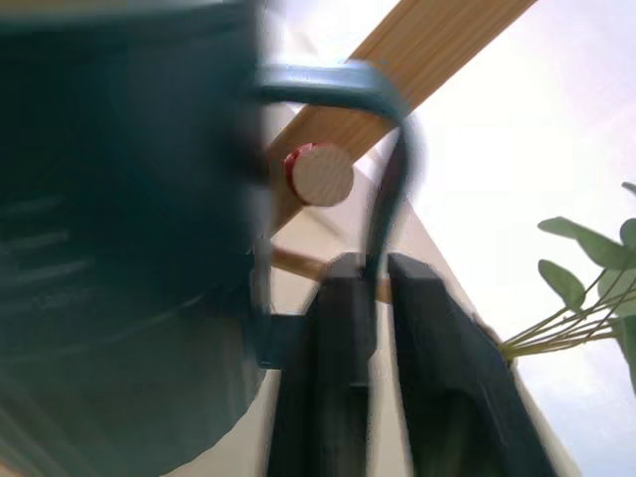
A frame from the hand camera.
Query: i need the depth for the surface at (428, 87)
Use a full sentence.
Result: The camera sees the surface at (428, 87) at a depth of 110 mm.
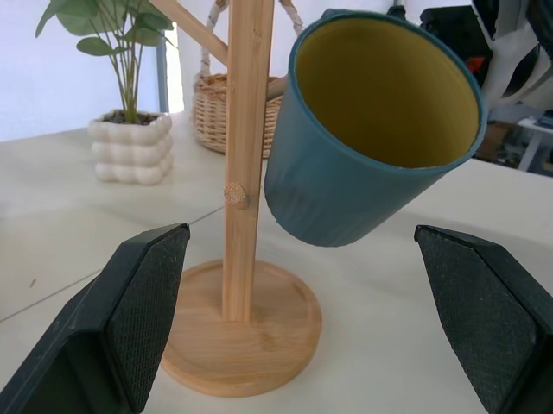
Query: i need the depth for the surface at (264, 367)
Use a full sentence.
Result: The camera sees the surface at (264, 367) at a depth of 215 mm.
